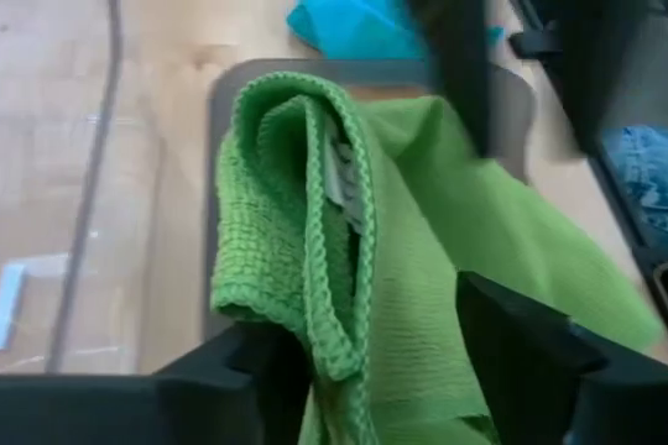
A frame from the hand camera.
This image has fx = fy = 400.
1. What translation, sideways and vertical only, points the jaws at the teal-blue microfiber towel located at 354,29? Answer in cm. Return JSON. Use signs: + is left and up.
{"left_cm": 0.7, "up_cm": 8.7}
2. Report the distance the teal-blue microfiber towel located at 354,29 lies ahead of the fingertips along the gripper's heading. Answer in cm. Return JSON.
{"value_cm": 18.1}
